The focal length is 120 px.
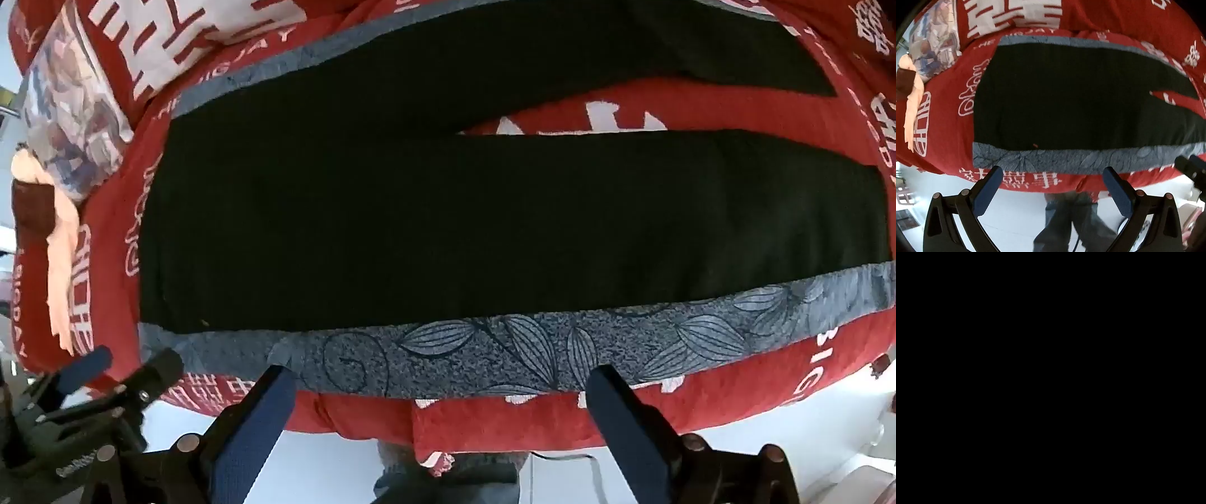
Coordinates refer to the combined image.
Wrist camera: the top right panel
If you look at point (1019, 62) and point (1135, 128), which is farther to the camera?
point (1019, 62)

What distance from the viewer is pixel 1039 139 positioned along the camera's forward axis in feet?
0.72

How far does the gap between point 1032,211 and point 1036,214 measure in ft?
0.11

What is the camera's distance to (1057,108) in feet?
0.72

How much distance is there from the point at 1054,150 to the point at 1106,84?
0.557ft

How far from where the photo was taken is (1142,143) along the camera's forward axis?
0.621 ft

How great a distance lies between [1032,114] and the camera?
0.23 m

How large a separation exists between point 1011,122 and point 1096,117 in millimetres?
166

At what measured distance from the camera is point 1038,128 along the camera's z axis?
22.1cm

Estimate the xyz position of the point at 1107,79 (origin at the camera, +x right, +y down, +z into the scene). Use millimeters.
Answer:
(117, -112, 216)

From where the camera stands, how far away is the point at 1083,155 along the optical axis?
0.679 ft

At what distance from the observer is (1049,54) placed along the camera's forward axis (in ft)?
0.87

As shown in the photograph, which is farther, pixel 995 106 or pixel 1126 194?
pixel 995 106

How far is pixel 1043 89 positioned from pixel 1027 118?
0.07m

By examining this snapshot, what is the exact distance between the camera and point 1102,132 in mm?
203

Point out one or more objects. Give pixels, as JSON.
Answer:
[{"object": "peach cloth", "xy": [913, 108]}, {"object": "patterned pillow", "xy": [933, 38]}, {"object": "red cover", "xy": [944, 116]}]

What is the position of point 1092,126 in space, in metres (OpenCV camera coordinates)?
(0.073, -0.010, 0.207)

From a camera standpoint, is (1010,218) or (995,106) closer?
(995,106)
